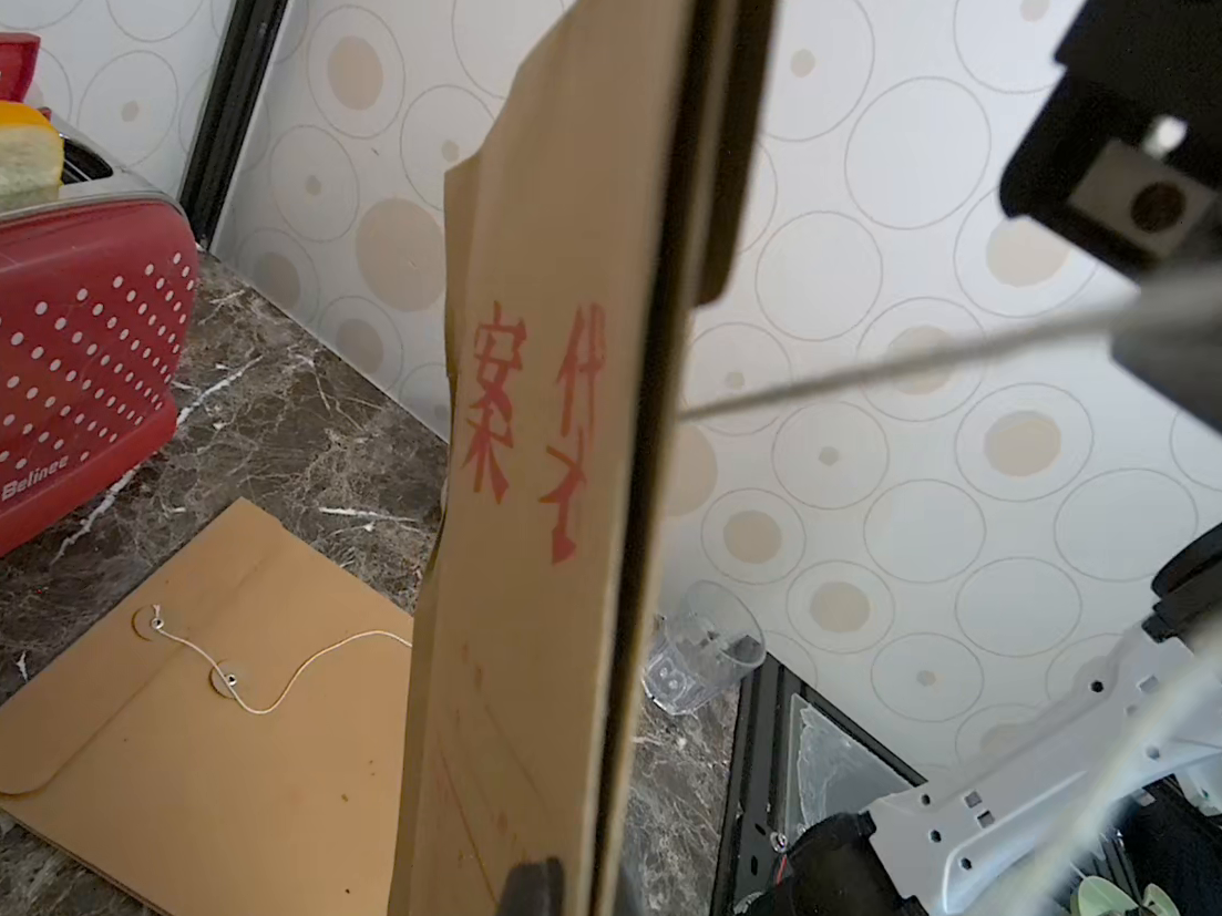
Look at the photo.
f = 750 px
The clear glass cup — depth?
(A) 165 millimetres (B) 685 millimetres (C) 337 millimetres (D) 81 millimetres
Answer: (B) 685 millimetres
